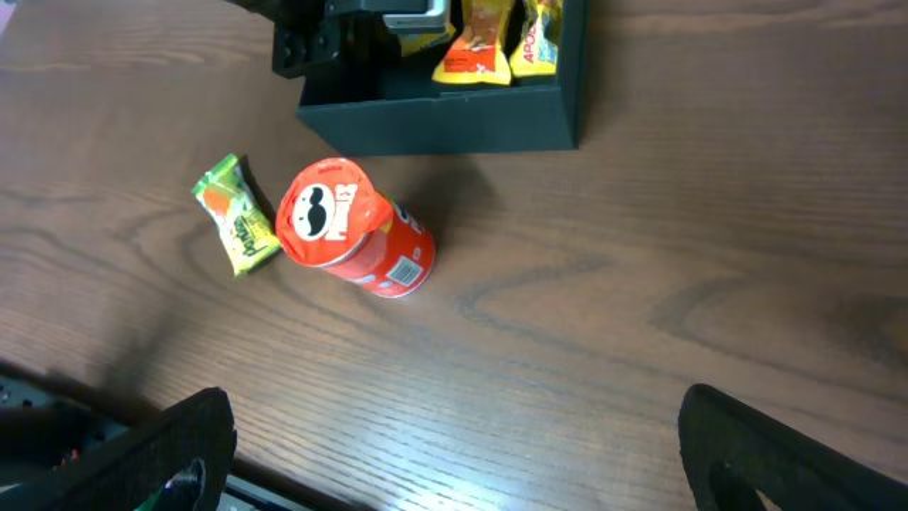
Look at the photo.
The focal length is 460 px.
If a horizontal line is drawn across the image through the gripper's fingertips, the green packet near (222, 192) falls above it.
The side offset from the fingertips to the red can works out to 61 mm to the left.
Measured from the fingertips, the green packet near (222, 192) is 409 mm away.
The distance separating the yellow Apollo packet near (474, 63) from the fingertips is 327 mm.
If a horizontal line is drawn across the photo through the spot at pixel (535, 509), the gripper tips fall above it.
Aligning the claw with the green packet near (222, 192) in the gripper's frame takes 217 mm to the left and 55 mm down.
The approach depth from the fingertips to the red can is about 181 mm.
